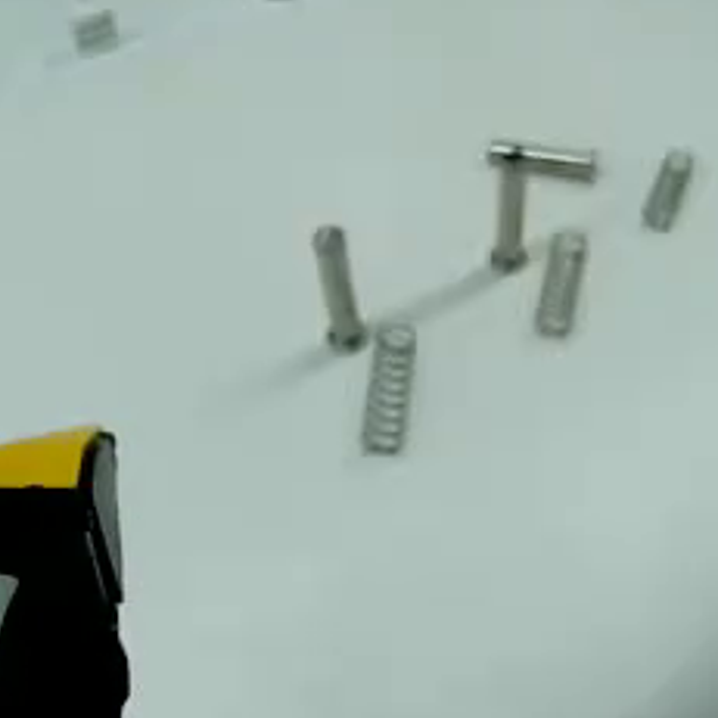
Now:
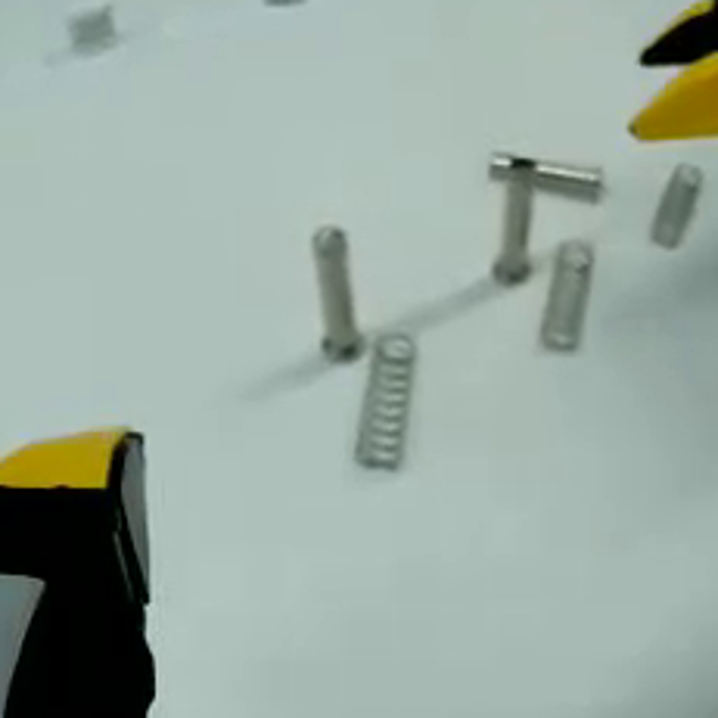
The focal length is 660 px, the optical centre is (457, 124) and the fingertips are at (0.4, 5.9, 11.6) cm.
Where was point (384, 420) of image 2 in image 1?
[388, 408]
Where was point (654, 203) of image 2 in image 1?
[647, 187]
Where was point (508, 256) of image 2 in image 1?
[504, 245]
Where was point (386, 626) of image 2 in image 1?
[391, 607]
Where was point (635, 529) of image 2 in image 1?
[634, 510]
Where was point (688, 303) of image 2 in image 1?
[683, 285]
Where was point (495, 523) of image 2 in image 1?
[495, 506]
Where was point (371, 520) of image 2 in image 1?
[373, 507]
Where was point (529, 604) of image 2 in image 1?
[530, 584]
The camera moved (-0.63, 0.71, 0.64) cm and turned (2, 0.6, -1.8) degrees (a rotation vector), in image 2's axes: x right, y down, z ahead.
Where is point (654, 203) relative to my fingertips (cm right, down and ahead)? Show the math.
Same point in image 1: (647, 187)
Lens distortion: small
Without the rotation = (647, 187) rotated by (-2, -0.6, 1.8) degrees = (638, 216)
Disparity in x = 638 - 654 = -16 px
Pixels from centre = 638 - 457 = 181 px
Depth = (focal length * move right - pixels from centre * move ahead) / disparity = (660 * (-0.63) - 181 * 0.64) / (-16) = (-415.8 - 115.84) / (-16) = -531.64 / (-16) = 33.2 cm
Right of the camera ≈ 10.3 cm
Down from the camera ≈ 4.1 cm
From the fingertips = (right, down, depth) - fingertips = (10.3, 4.1, 33.2) - (0.4, 5.9, 11.6) = (9.9, -1.8, 21.6) cm
Between the fingers? no
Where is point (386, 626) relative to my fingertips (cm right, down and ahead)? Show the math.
Same point in image 1: (391, 607)
Lens distortion: too large to triangulate
Estimated depth ≈ 15.2 cm
Right of the camera ≈ -2.1 cm
Down from the camera ≈ 14.7 cm
From the fingertips = (right, down, depth) - fingertips = (-2.1, 14.7, 15.2) - (0.4, 5.9, 11.6) = (-2.5, 8.8, 3.6) cm
Between the fingers? no
